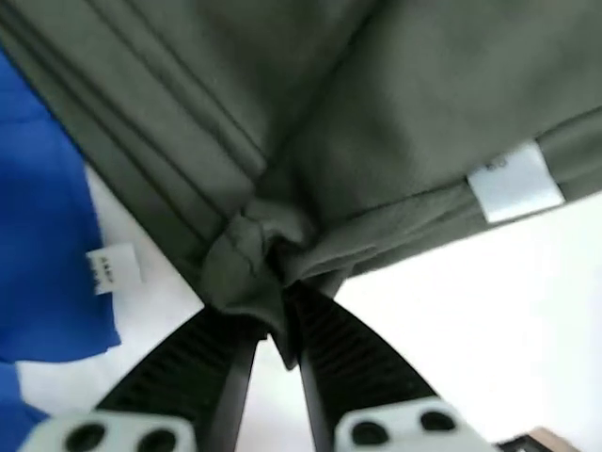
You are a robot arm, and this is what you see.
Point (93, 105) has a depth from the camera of 10.7 centimeters.
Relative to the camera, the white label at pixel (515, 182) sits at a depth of 11.6 centimeters.
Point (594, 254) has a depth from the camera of 13.4 centimeters.
